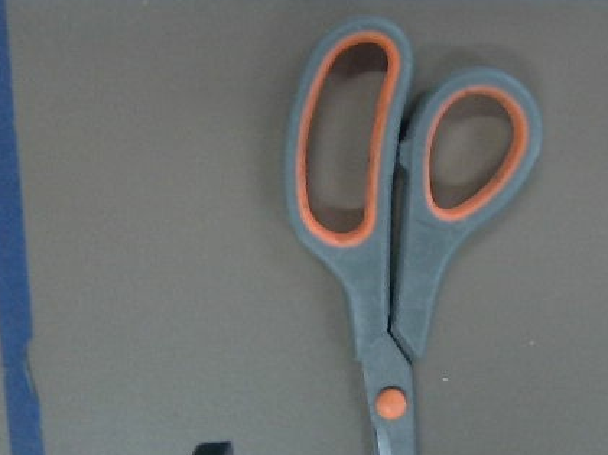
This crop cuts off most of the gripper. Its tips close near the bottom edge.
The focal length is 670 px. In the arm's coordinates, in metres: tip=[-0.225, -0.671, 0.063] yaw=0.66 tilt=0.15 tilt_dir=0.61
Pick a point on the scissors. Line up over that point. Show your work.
Scissors: pixel (396, 252)
Going straight down, the gripper lands at: (396, 371)
Gap right in the image ≈ 0.002 m
Gap up in the image ≈ 0.038 m
Image right, in the arm's axes = (cos(yaw), sin(yaw)) = (cos(0.66), sin(0.66)) = (0.790, 0.613)
Image up, in the arm's axes = (-sin(yaw), cos(yaw)) = (-0.613, 0.790)
Move = gap right × image right + gap up × image up = 0.002 × (0.790, 0.613) + 0.038 × (-0.613, 0.790) = (-0.022, 0.031) m
New position = tip + move = (-0.225, -0.671) + (-0.022, 0.031) = (-0.247, -0.640) m
Length of the move = √((-0.022)² + 0.031²) = 0.038 m
Lined up before moving (within 0.02 m)? 0.038 ≥ 0.02, so no
